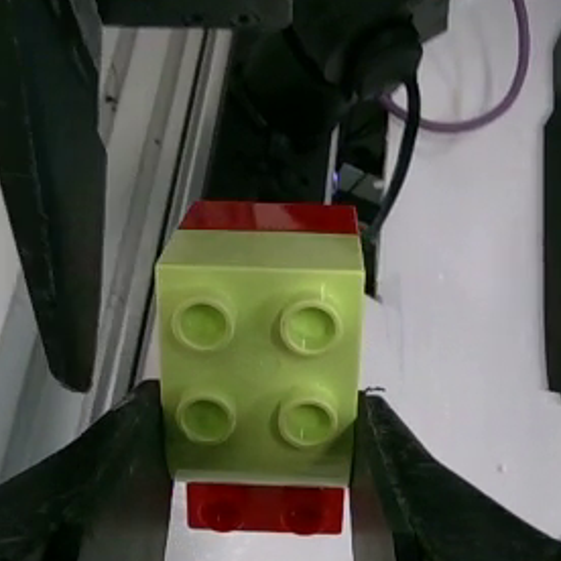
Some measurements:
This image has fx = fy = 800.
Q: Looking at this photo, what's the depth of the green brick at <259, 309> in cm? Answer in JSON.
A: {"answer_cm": 12.3}
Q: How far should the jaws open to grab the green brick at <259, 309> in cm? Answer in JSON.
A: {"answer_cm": 3.1}
